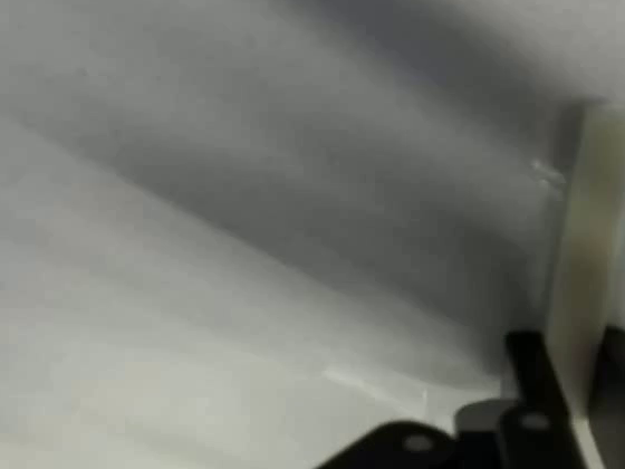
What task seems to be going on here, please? The gripper appears to be grasping or moving a pale object, though the exact task isn't clear.
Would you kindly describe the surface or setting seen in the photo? A plain, pale surface with soft grey shadows.
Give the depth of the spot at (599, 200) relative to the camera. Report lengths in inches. The camera sees the spot at (599, 200) at a depth of 5.6 in.
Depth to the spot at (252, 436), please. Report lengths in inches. The spot at (252, 436) sits 7.9 in from the camera.
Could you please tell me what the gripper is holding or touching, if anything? The dark gripper seems to be holding a pale, flat-sided strip or bar between its fingers.
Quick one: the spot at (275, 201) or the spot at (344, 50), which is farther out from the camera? Comparing the spot at (275, 201) and the spot at (344, 50), the more distant object is the spot at (275, 201).
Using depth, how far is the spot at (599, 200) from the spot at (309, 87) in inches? Measured in 3D, the distance from the spot at (599, 200) to the spot at (309, 87) is 2.1 in.
